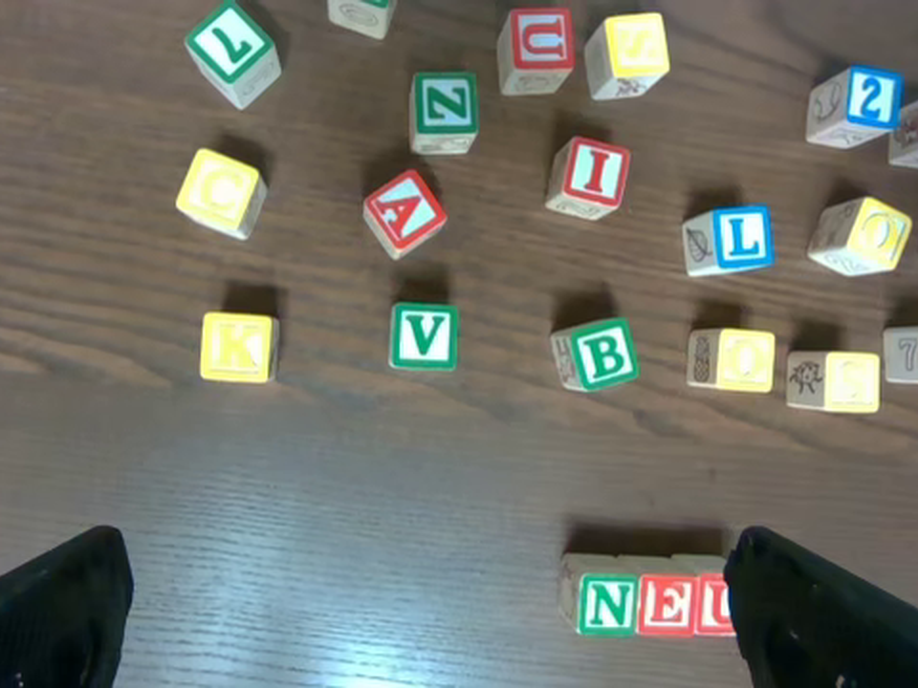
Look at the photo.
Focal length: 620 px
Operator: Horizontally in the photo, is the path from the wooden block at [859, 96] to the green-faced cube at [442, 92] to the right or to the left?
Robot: left
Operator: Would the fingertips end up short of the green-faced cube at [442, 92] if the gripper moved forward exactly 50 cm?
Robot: no
